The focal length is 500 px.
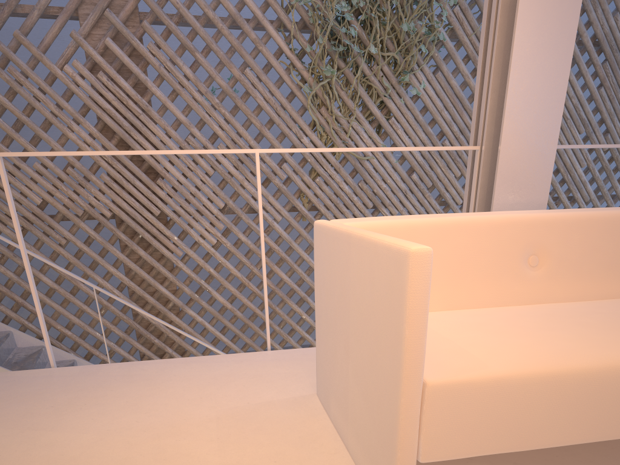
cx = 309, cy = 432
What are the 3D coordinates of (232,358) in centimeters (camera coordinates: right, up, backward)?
(-21, 20, -132)

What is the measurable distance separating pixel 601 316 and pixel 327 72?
7.19 ft

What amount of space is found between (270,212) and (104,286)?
914 millimetres

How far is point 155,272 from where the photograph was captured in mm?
2566

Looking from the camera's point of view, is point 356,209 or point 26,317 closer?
point 356,209

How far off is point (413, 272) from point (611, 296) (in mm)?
634

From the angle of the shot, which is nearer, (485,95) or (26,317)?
(485,95)

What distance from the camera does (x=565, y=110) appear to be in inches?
110

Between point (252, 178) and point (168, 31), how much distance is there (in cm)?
66

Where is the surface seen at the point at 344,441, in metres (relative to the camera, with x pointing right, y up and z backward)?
(0.06, -0.02, -0.87)

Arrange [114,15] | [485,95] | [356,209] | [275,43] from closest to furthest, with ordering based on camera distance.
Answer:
[485,95]
[114,15]
[356,209]
[275,43]

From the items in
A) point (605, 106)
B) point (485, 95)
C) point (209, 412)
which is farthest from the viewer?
point (605, 106)

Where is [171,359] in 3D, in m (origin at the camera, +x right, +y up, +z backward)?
(-0.37, 0.19, -1.32)

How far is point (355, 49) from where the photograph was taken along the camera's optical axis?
2.30 m

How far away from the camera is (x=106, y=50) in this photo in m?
2.17

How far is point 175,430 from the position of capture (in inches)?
36.9

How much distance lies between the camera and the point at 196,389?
1.12 metres

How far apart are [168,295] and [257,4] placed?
2313 millimetres

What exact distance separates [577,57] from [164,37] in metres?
2.17

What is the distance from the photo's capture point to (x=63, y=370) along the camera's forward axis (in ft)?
4.16

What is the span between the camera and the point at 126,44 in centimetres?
216

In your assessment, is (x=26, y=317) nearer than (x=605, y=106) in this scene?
No

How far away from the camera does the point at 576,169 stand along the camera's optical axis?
2.97 meters
